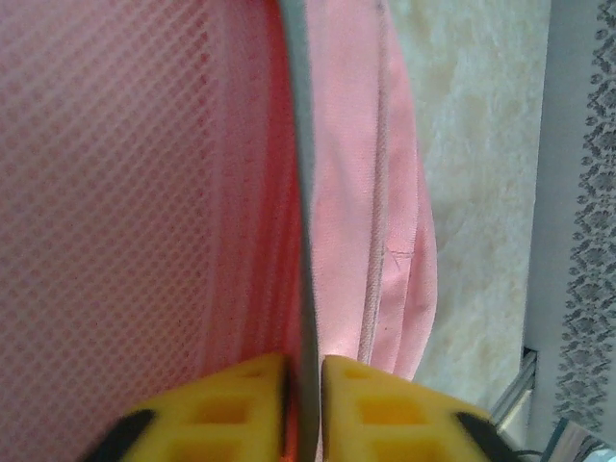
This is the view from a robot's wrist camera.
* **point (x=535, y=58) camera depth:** 19 inches.
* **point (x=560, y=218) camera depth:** 24 inches.
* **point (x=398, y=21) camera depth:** 11 inches.
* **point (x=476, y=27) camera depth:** 14 inches.
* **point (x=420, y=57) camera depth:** 12 inches.
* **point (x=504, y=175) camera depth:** 18 inches.
